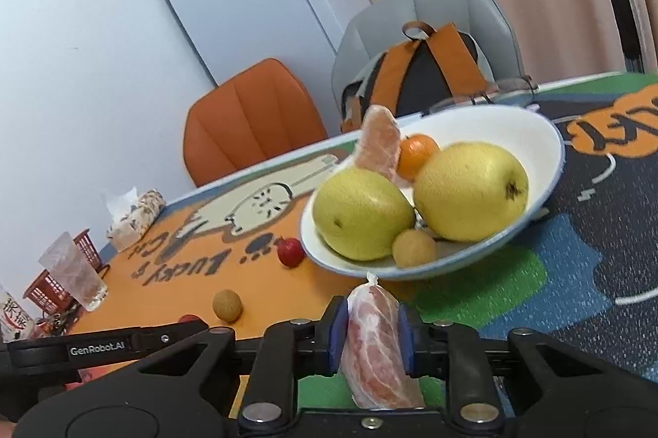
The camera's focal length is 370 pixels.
If they were exactly equal in size, which would fill less of the frame: the tan fruit seen at (413, 248) or the peeled pomelo segment?

the tan fruit

Turning the picture 90 degrees clockwise into portrait, which half would hold the white bowl seen at (520, 128), the top or bottom?

bottom

Would the white bowl seen at (520, 128) be on the left or right hand side of a person facing the camera head-on?

left

If the photo is trimmed a little at a time from the bottom, which of the tan fruit seen at (413, 248) or the peeled pomelo segment gets cut off first?

the peeled pomelo segment

